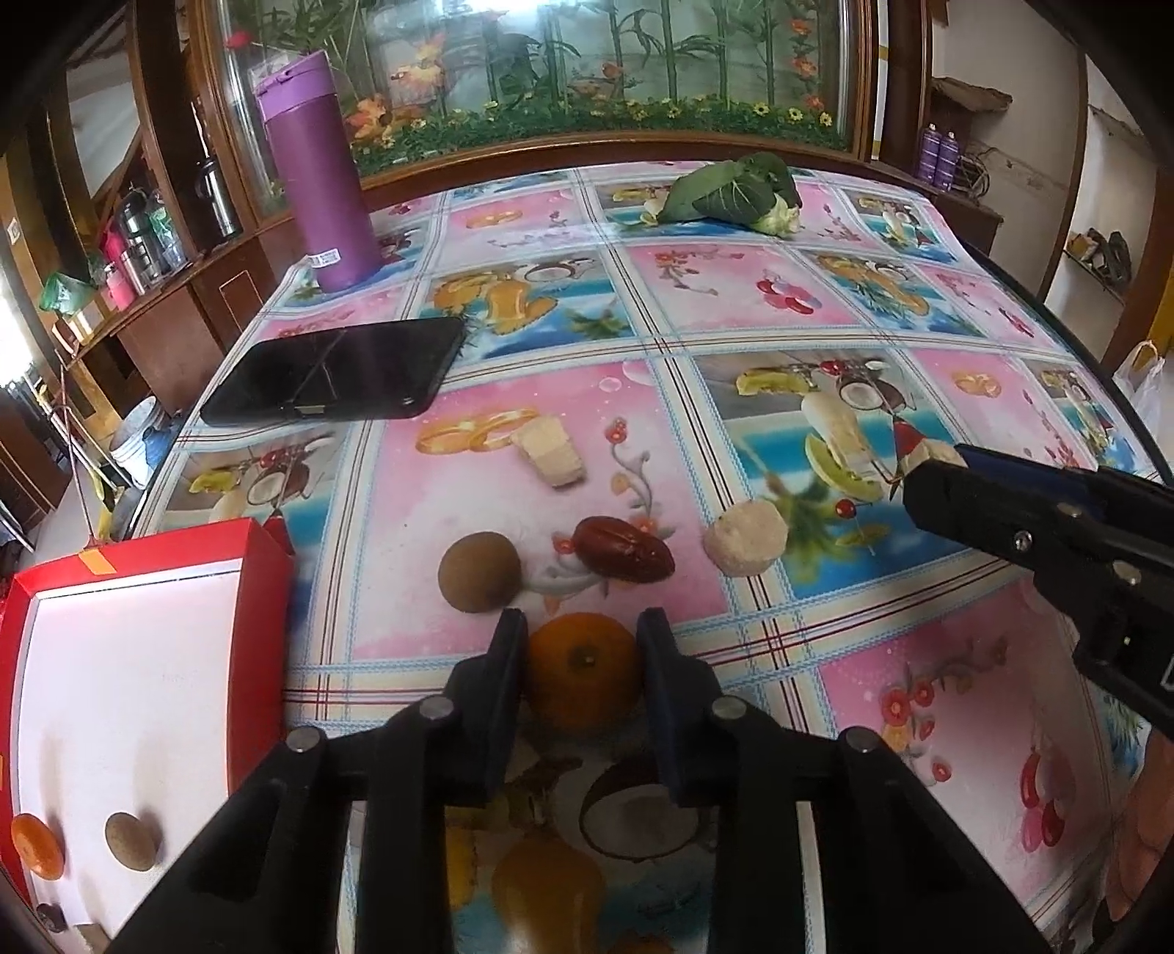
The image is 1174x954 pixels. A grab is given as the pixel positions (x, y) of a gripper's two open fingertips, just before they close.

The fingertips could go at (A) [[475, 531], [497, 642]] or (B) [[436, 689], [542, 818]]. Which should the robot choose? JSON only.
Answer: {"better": "A", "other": "misses"}

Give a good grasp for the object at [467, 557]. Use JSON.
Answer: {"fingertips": [[446, 536], [531, 635]]}

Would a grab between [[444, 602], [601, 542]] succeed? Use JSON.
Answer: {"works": false, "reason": "misses"}

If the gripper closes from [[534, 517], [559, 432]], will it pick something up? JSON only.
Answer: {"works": true}

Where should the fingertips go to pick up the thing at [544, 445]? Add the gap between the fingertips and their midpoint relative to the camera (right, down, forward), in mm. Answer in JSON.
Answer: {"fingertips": [[506, 495], [594, 449]], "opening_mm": 37, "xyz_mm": [-10, -12, 161]}

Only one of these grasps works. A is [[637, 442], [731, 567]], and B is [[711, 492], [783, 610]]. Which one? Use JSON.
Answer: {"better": "B", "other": "finger_hits_object"}

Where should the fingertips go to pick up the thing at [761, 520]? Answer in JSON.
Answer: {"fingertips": [[679, 518], [806, 575]]}

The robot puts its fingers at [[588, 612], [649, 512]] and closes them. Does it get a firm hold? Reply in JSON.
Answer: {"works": true}

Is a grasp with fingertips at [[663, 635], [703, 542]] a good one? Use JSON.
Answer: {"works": false, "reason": "slips"}

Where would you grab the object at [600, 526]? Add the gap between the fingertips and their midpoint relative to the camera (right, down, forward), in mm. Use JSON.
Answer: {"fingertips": [[600, 611], [643, 515]], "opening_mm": 37, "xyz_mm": [13, 17, 140]}

